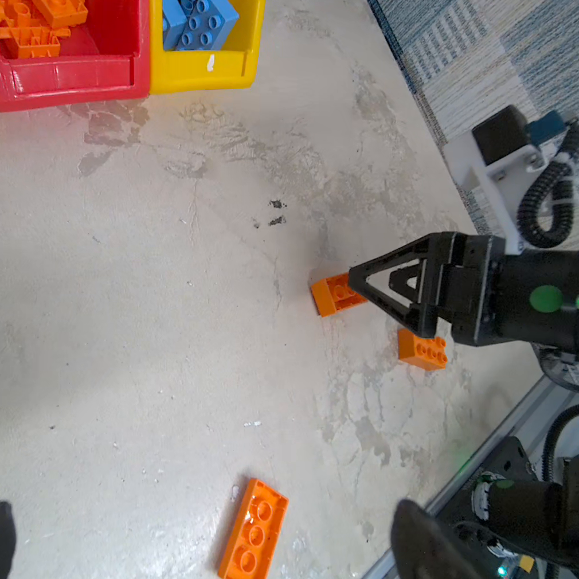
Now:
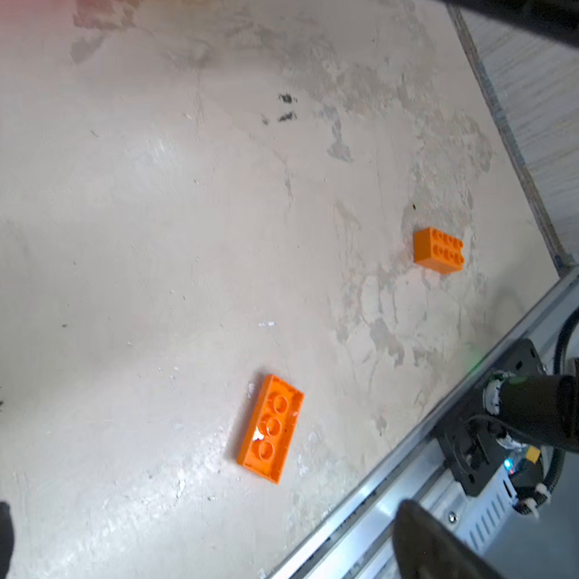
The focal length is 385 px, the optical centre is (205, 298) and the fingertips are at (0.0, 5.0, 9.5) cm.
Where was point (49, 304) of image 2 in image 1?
[39, 406]
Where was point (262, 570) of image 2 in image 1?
out of view
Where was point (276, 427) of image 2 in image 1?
[259, 535]
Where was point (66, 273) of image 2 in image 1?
[58, 374]
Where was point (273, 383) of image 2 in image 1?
[257, 487]
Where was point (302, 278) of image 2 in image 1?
[288, 376]
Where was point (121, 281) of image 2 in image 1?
[111, 382]
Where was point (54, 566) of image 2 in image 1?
out of view
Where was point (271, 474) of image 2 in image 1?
out of view
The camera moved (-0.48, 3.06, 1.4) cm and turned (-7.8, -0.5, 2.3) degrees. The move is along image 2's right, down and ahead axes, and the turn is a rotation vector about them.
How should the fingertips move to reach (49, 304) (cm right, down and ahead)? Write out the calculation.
In image 1: (39, 406)
Lens distortion: small, but non-square pixels can throw off triangulation
Estimated depth ≈ 23.6 cm
Right of the camera = (x - centre x) · depth / focal length = (49 - 205) · 23.6 / 385 = -9.6 cm
Down from the camera = (y - centre y) · depth / focal length = (304 - 298) · 23.6 / 385 = 0.4 cm
From the fingertips = (right, down, depth) - fingertips = (-9.6, 0.4, 23.6) - (0.0, 5.0, 9.5) = (-9.6, -4.6, 14.1) cm
Between the fingers? no
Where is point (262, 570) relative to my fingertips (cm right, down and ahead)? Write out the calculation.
In image 1: out of view, so can't triangulate
Estimated depth ≈ 26.5 cm
Right of the camera ≈ 4.0 cm
Down from the camera ≈ 17.5 cm
From the fingertips = (right, down, depth) - fingertips = (4.0, 17.5, 26.5) - (0.0, 5.0, 9.5) = (4.0, 12.5, 17.0) cm
Between the fingers? no
